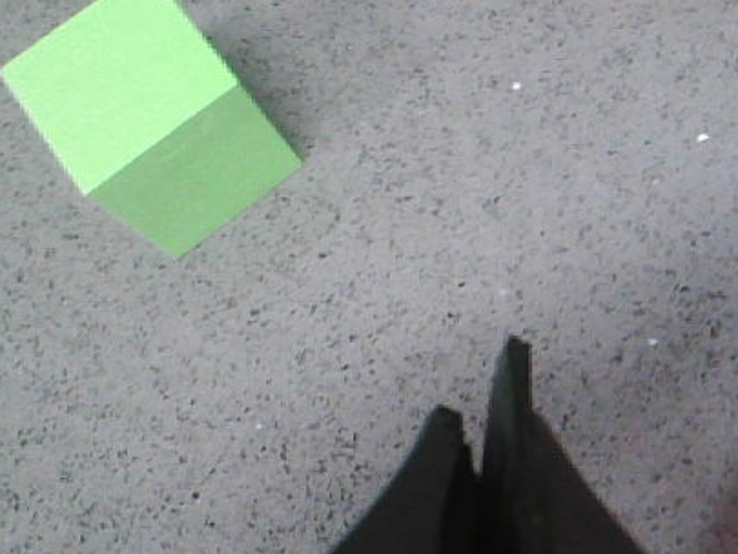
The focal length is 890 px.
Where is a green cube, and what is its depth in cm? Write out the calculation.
Position in the image: (139, 108)
Edge pixels: (73, 177), (223, 61)
Size in pixels = sqrt((223 - 73)**2 + (177 - 61)**2) = 190 px
Physical size ~ 5.9 cm
Depth = focal length * physical size / size in pixels = 890 * 5.9 / 190 = 27.6 cm
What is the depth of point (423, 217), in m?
0.327
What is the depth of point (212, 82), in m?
0.283
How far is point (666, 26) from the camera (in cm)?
33.9
